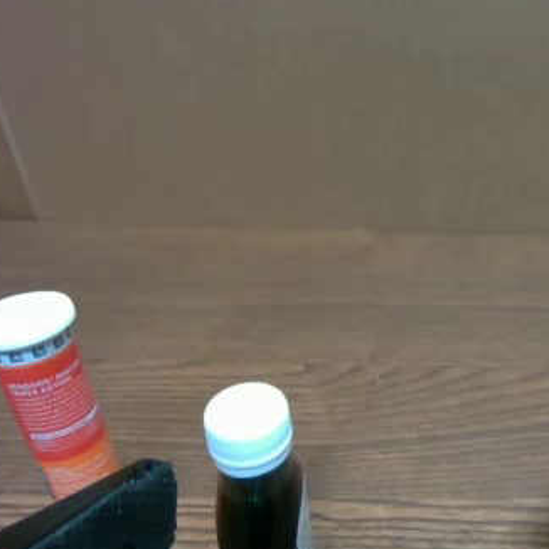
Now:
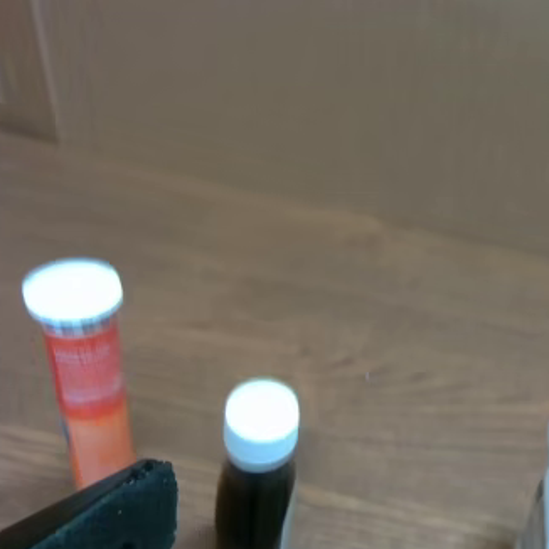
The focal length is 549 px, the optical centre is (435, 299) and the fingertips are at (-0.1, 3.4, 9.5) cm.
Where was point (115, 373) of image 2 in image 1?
[87, 403]
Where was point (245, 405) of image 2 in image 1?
[225, 407]
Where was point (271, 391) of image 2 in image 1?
[255, 390]
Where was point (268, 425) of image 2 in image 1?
[254, 424]
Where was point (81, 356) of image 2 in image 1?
[37, 384]
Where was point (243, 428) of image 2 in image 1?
[226, 431]
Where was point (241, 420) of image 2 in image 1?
[223, 423]
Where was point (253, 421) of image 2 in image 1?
[236, 422]
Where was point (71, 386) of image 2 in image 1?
[35, 423]
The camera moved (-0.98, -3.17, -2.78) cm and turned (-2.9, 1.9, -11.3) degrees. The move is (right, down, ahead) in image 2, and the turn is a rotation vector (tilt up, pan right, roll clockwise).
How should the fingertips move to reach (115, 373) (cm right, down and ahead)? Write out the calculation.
In image 1: (87, 403)
Lens distortion: small
Without the rotation = (87, 403) rotated by (2.9, -1.9, 11.3) degrees = (52, 304)
Shift in y = 304 - 373 = -69 px
Pixels from centre = 304 - 299 = 5 px
Depth = (focal length * move down - pixels from centre * move ahead) / shift = (549 * (-3.17) - 5 * (-2.78)) / (-69) = (-1740.33 - (-13.9)) / (-69) = -1726.43 / (-69) = 25.0 cm
Right of the camera: about -14.7 cm
Down from the camera: about 3.4 cm
From the fingertips = (right, down, depth) - fingertips = (-14.7, 3.4, 25.0) - (-0.1, 3.4, 9.5) = (-14.6, 0.0, 15.5) cm
Would closing now pinch that exact spot? no
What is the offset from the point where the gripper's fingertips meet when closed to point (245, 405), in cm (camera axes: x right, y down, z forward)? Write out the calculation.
In image 1: (225, 407)
Lens distortion: small
Without the rotation = (225, 407) rotated by (2.9, -1.9, 11.3) degrees = (191, 335)
Shift in y = 335 - 405 = -70 px
Pixels from centre = 335 - 299 = 36 px
Depth = (focal length * move down - pixels from centre * move ahead) / shift = (549 * (-3.17) - 36 * (-2.78)) / (-70) = (-1740.33 - (-100.08)) / (-70) = -1640.25 / (-70) = 23.4 cm
Right of the camera = (x - centre x) * depth / focal length = (245 - 435) * 23.4 / 549 = -8.1 cm
Down from the camera = (y - centre y) * depth / focal length = (405 - 299) * 23.4 / 549 = 4.5 cm
From the fingertips = (right, down, depth) - fingertips = (-8.1, 4.5, 23.4) - (-0.1, 3.4, 9.5) = (-8.0, 1.1, 13.9) cm
Would closing now pinch that exact spot? no
